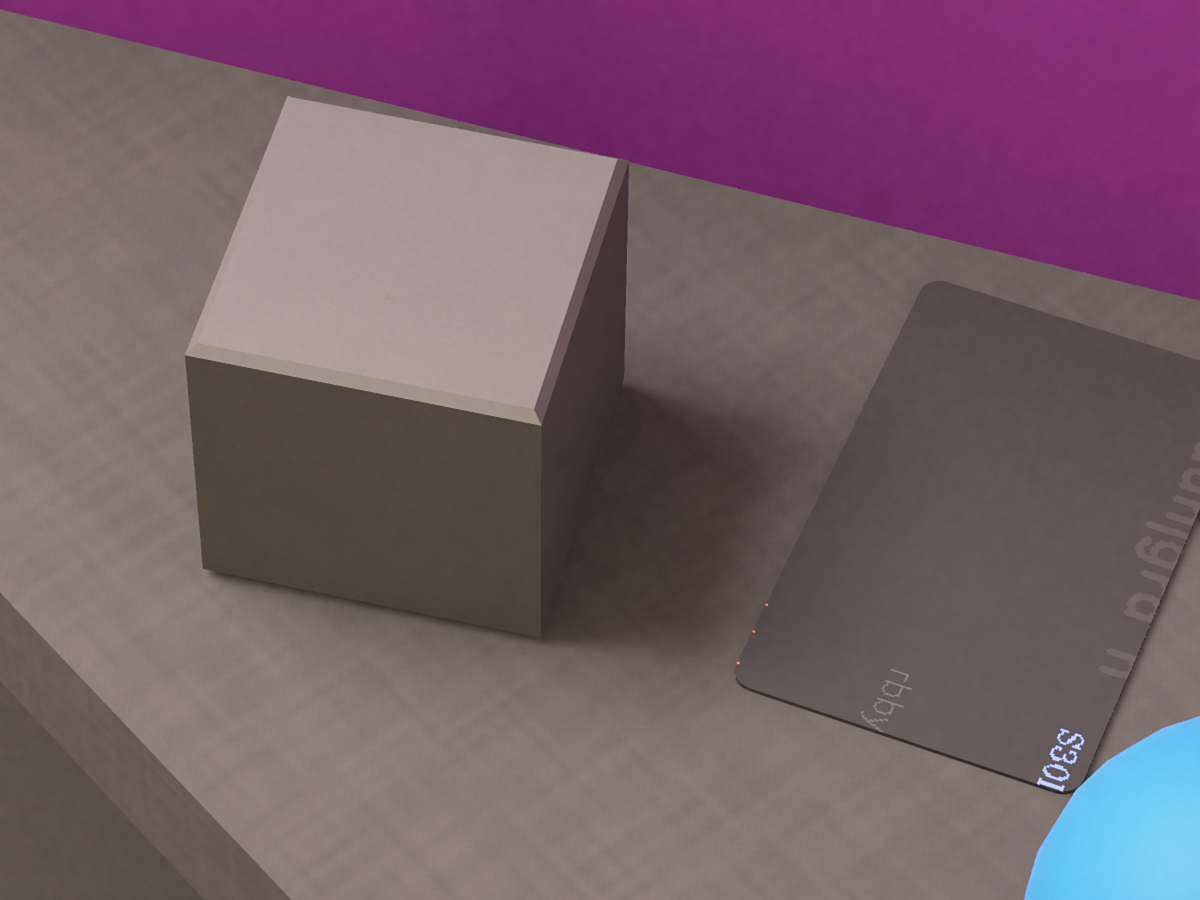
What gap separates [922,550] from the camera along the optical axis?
0.739m

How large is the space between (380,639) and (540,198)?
7.0 centimetres

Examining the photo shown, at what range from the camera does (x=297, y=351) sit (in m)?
0.696

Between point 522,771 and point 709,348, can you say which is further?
point 709,348

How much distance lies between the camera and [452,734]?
0.718m

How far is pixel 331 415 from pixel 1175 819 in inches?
5.47

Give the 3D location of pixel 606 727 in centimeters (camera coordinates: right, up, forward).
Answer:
(0.1, -4.1, 71.9)

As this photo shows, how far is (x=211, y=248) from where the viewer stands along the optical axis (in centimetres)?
77.7

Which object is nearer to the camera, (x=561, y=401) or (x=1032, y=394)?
(x=561, y=401)

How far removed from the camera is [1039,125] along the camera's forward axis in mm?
754

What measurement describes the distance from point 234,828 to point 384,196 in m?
0.094

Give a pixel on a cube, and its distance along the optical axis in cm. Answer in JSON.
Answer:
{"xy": [410, 364], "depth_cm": 69.4}

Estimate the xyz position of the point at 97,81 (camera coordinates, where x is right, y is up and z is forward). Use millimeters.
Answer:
(-82, 60, 800)

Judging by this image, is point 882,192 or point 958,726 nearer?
point 958,726

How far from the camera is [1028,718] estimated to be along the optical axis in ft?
2.361

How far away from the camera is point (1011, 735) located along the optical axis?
0.718 meters

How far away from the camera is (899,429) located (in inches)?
29.69

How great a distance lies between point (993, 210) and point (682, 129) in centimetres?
5.1
